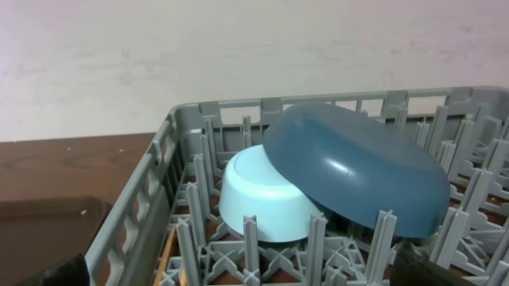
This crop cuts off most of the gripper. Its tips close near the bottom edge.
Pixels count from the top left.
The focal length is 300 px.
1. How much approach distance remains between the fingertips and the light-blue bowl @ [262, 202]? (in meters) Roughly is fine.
0.16 m
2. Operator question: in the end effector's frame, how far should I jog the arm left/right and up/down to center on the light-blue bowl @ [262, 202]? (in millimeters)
21 mm to the right and 67 mm down
